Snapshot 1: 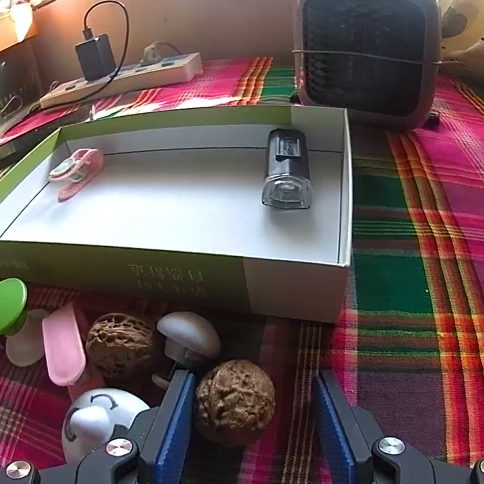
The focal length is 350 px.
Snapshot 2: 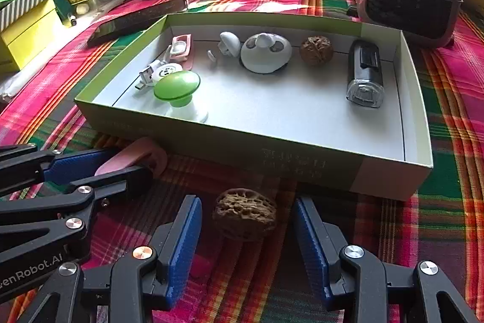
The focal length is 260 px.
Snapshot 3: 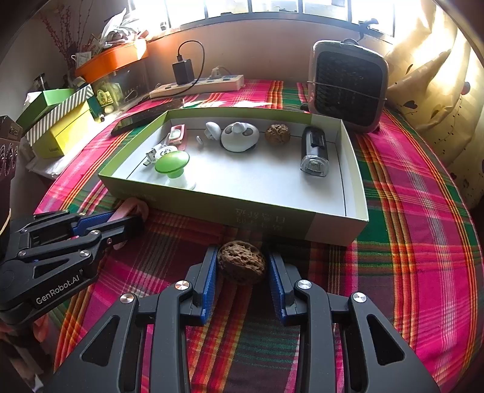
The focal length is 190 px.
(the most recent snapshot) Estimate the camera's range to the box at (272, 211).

11 centimetres

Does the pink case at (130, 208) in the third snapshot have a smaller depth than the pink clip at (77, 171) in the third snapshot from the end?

Yes

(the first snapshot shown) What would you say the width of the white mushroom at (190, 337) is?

2 centimetres

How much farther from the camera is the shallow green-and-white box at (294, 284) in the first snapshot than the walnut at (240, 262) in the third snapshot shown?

3 centimetres

